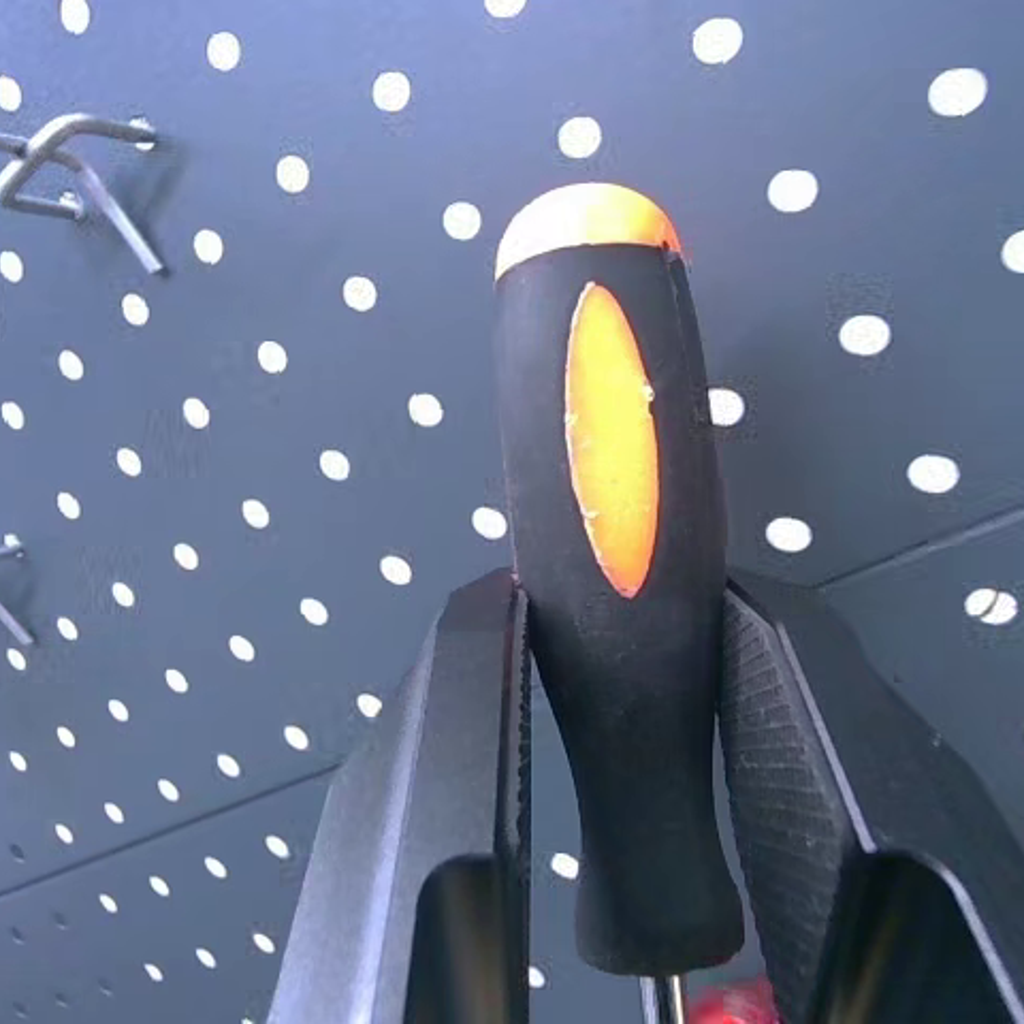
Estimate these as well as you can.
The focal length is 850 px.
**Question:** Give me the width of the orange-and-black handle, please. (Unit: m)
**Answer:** 0.020 meters

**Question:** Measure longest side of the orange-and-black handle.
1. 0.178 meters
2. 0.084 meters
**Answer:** 2. 0.084 meters

